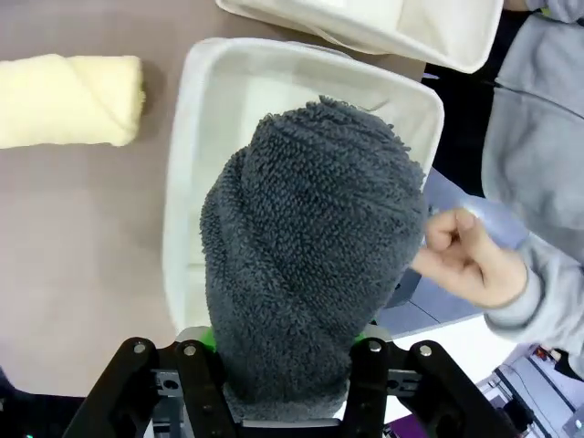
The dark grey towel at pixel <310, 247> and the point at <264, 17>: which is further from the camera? The point at <264, 17> is further.
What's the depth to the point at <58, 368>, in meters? 0.394 m.
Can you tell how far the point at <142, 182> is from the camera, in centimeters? It's about 32.1 cm away.
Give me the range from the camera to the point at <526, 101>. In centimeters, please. Depth: 37.8 cm.
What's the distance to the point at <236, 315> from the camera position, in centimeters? Close to 9.7 cm.
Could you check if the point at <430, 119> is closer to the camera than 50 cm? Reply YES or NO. YES
